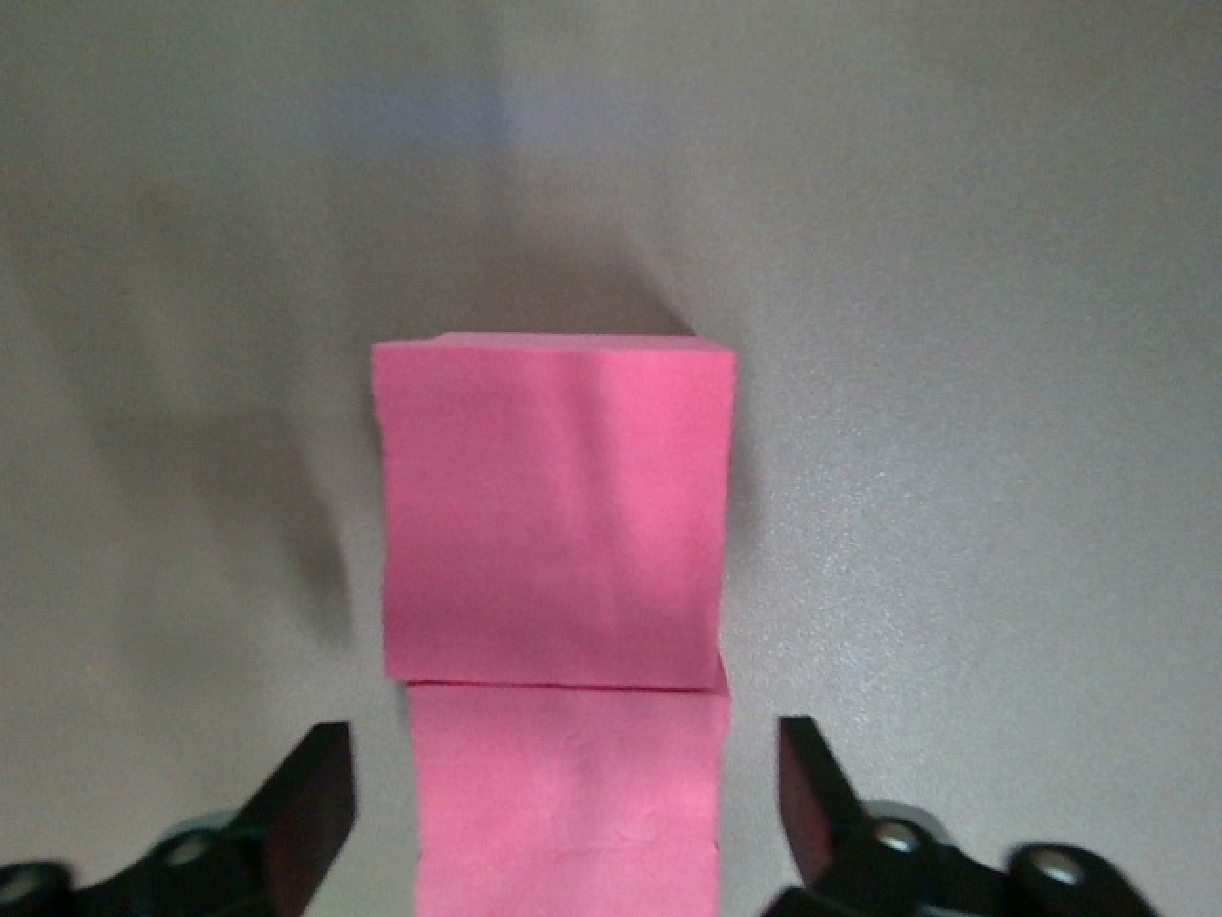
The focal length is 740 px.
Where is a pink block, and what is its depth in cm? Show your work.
Location: (554, 463)
Edge pixels: (386, 505), (724, 514)
Apparent size = sqrt((724 - 386)^2 + (514 - 505)^2) = 338 px
Actual size: about 5.7 cm
Depth = focal length * actual size / apparent size = 740 * 5.7 / 338 = 12.5 cm
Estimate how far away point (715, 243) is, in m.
0.171
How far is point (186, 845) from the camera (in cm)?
10.4
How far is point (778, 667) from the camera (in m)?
0.193
